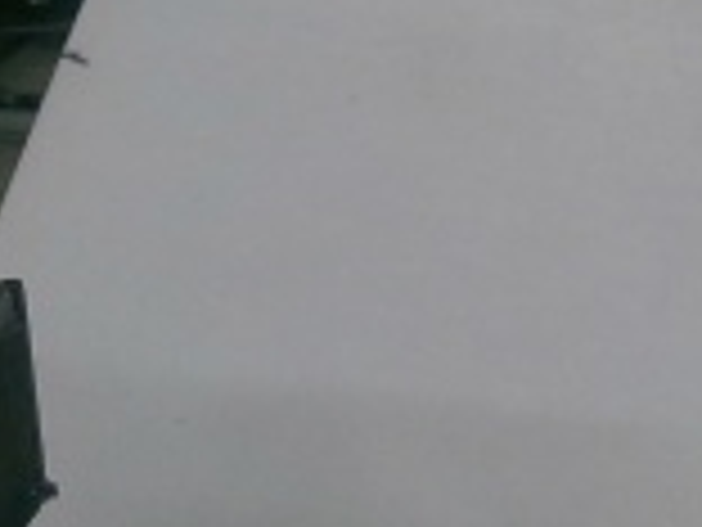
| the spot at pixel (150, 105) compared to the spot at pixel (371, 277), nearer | spot at pixel (371, 277) |
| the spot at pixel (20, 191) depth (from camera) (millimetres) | 229 |
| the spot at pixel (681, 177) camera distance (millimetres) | 264 |
